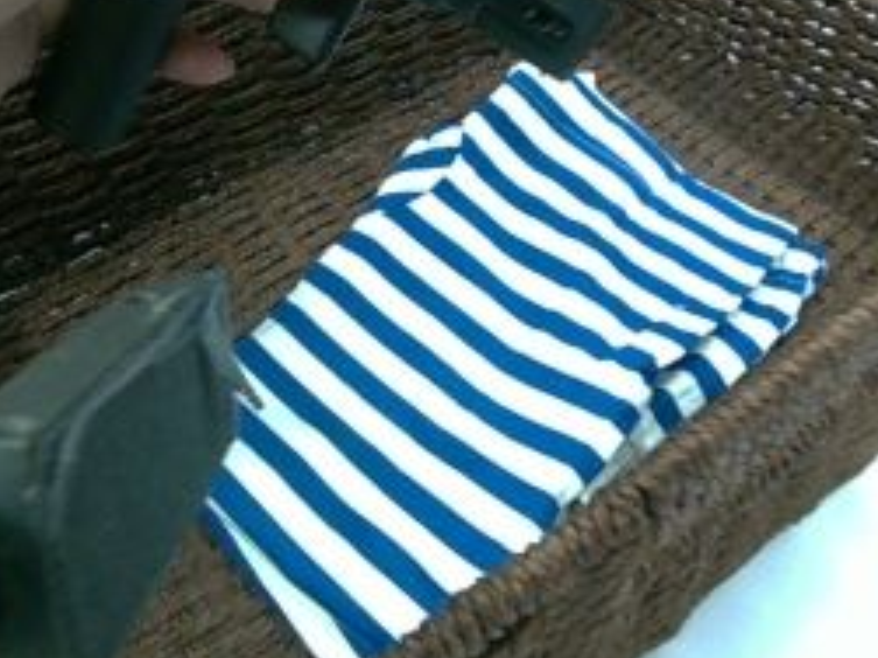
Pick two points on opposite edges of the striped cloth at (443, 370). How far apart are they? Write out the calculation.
Real size ≈ 21.2 cm
Opposite edges: (228, 550), (682, 172)
Apparent size = √((682 - 228)² + (550 - 172)²) = 591 px
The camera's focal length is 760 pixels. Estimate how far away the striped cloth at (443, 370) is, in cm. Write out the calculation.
Depth = focal length · real size / apparent size = 760 · 21.2 / 591 = 27.3 cm
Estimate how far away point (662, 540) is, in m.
0.14
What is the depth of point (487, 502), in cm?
21.6
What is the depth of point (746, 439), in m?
0.14
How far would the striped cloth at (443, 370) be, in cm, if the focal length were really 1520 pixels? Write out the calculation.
Depth = focal length · real size / apparent size = 1520 · 21.2 / 591 = 54.5 cm
